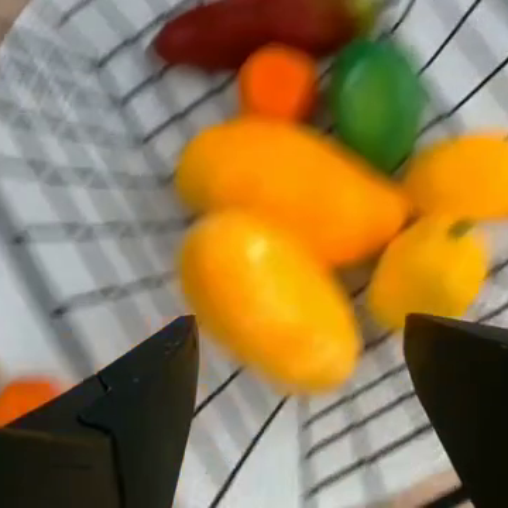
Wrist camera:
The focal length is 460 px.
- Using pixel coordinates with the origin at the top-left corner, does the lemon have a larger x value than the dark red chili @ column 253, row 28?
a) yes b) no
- a
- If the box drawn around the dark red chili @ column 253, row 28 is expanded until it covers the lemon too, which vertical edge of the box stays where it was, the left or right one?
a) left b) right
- a
